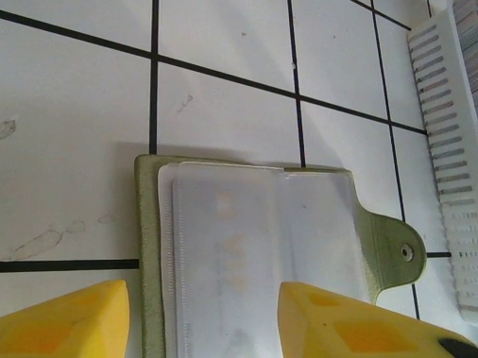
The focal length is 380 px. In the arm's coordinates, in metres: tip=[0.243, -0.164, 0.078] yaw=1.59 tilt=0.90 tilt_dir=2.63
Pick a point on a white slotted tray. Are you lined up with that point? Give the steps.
White slotted tray: pixel (453, 180)
Where the gripper would land if it went straight down: (106, 288)
Gap right in the image ≈ 0.260 m
Gap up in the image ≈ 0.074 m
Image right, in the arm's axes = (cos(yaw), sin(yaw)) = (cos(1.59), sin(1.59)) = (-0.019, 1.000)
Image up, in the arm's axes = (-sin(yaw), cos(yaw)) = (-1.000, -0.019)
Move = gap right × image right + gap up × image up = 0.260 × (-0.019, 1.000) + 0.074 × (-1.000, -0.019) = (-0.079, 0.259) m
Goal = tip + move = (0.243, -0.164) + (-0.079, 0.259) = (0.164, 0.095) m
Length of the move = √((-0.079)² + 0.259²) = 0.271 m
Lined up (within 0.02 m)? 0.271 ≥ 0.02, so no
